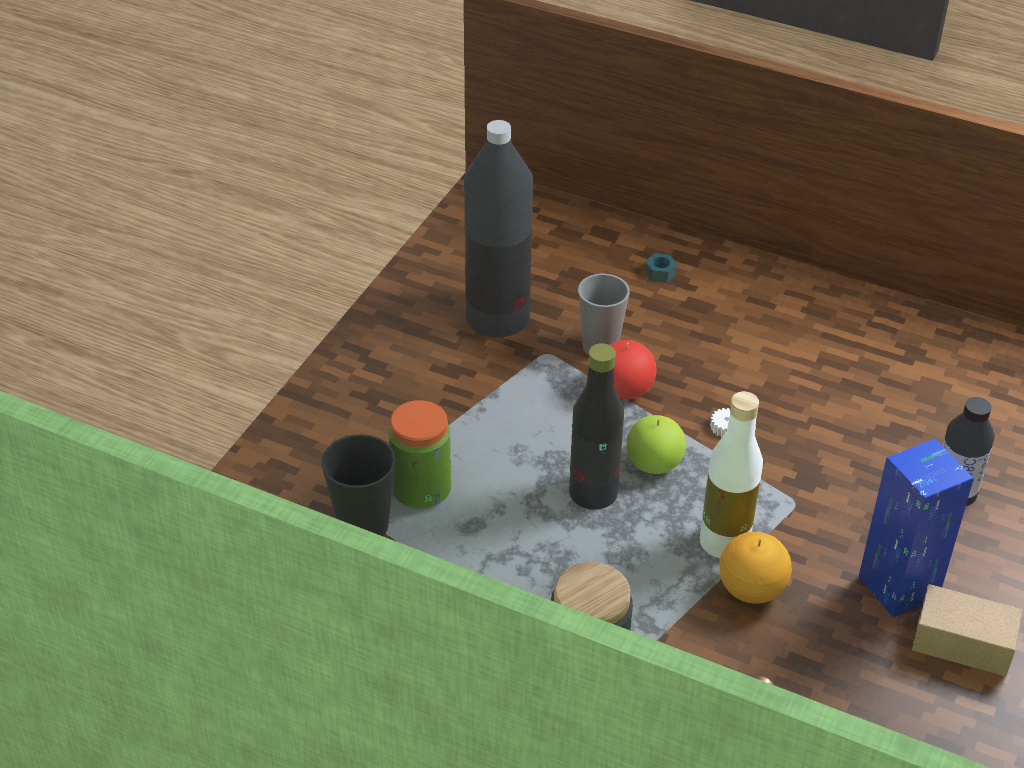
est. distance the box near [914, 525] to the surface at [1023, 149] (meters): 0.6
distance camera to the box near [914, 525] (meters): 1.8
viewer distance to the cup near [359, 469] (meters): 2.0
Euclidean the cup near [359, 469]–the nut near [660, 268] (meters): 0.6
